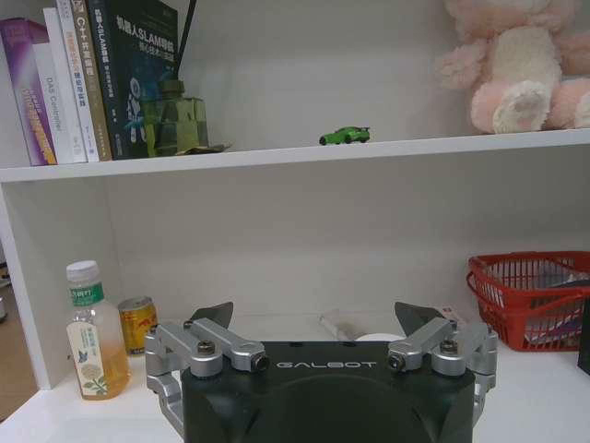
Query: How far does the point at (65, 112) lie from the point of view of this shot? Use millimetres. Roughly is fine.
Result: Looks like 525 millimeters.
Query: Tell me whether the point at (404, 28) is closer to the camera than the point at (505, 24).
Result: no
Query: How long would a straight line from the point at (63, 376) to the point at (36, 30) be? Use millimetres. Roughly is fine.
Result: The distance is about 536 millimeters.
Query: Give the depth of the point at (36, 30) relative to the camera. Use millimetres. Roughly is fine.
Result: It's about 522 millimeters away.
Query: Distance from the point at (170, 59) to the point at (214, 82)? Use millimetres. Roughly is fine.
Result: 85 millimeters or so.
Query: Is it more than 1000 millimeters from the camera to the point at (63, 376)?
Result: no
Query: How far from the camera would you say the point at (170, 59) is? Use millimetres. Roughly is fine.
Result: It's 650 millimeters away.
